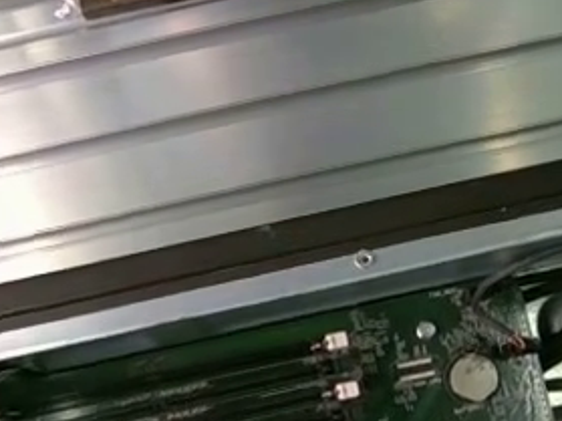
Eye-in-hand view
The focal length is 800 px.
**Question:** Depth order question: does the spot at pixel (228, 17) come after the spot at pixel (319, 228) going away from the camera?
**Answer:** Yes

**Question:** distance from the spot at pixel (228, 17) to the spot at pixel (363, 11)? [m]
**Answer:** Approximately 0.065 metres

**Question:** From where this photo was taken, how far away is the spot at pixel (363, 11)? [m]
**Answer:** Approximately 0.400 metres

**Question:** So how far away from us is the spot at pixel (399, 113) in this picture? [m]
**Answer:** Approximately 0.387 metres

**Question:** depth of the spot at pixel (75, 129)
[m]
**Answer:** Approximately 0.386 metres

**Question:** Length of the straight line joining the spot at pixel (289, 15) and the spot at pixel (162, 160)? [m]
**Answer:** Approximately 0.093 metres

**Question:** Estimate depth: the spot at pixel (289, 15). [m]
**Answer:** Approximately 0.399 metres

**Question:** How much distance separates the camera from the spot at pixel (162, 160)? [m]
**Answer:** Approximately 0.383 metres

